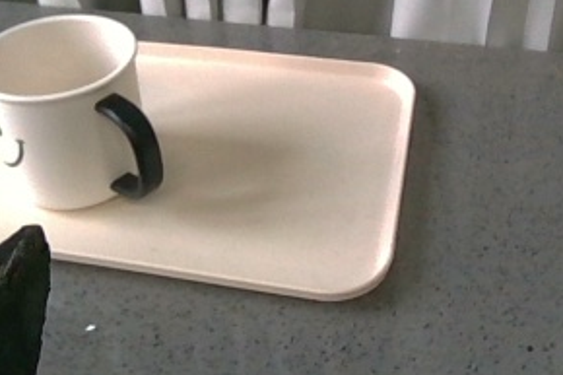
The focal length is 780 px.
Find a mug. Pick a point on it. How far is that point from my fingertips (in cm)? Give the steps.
Where the fingertips would meet: pixel (368, 252), depth: about 10.0 cm
Mug: pixel (55, 78), depth: about 49.0 cm
Forward = object depth - fingertip depth = 49.0 - 10.0 = 39.0 cm
Right of the fingertips: about -16.8 cm
Down from the fingertips: about -2.3 cm
Straight-line distance = sqrt(forward^2 + right^2 + down^2) = sqrt(39.0^2 + (-16.8)^2 + (-2.3)^2) = 42.5 cm
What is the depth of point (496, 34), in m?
0.612
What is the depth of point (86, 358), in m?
0.375
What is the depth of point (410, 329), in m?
0.386
